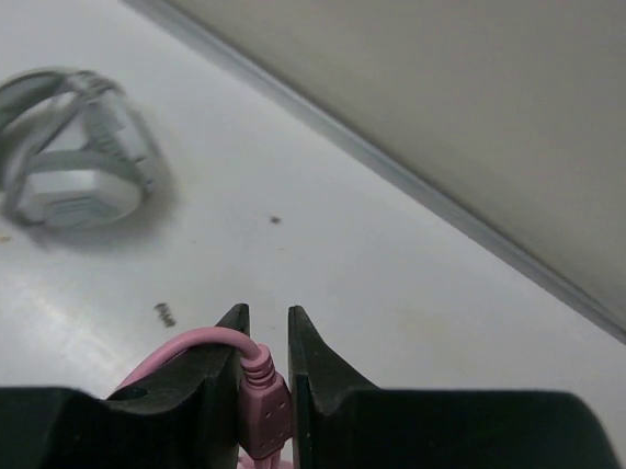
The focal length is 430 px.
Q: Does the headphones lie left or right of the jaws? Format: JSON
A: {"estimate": "left"}
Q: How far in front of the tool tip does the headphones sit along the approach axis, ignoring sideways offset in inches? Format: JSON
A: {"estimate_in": 8.9}
